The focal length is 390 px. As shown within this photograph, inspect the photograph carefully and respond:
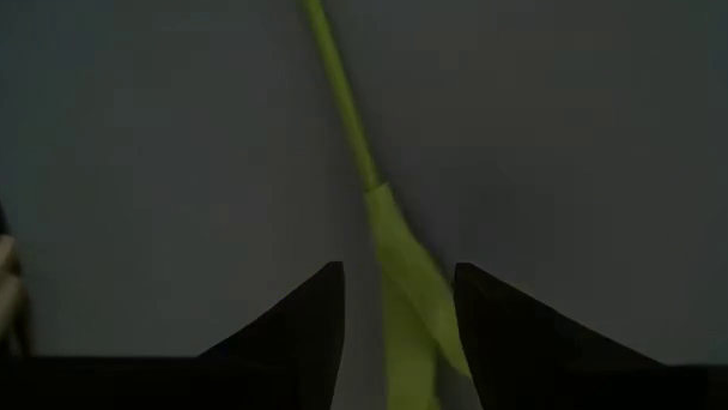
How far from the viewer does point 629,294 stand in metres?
0.113

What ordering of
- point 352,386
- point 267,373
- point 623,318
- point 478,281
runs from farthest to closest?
1. point 352,386
2. point 623,318
3. point 478,281
4. point 267,373

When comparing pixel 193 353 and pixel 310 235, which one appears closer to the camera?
pixel 310 235

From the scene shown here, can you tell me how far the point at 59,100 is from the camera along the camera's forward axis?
5.36 inches

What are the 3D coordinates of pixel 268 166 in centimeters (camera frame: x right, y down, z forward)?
(-3.1, -1.3, 12.6)

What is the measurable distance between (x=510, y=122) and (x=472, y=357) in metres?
0.063

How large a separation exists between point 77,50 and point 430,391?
16.5 cm

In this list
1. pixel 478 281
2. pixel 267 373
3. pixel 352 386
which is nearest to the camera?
pixel 267 373

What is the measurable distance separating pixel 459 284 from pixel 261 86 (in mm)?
82

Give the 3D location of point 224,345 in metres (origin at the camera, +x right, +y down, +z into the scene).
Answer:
(-0.022, 0.022, 0.061)

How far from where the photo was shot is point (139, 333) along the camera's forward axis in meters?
0.157

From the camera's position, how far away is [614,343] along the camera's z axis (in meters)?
0.063

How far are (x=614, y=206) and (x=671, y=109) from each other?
28mm

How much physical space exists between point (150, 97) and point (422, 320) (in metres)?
0.116

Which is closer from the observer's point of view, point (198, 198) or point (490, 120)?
point (490, 120)

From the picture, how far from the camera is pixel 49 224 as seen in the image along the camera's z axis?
0.151m

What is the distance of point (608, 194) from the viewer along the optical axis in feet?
0.353

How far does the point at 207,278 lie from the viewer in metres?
0.143

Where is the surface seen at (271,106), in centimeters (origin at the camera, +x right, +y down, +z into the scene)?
(-2.9, -3.1, 12.1)

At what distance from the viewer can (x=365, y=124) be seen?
117mm

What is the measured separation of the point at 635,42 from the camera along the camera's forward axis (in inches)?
3.83

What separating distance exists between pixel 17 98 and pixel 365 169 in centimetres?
13.1
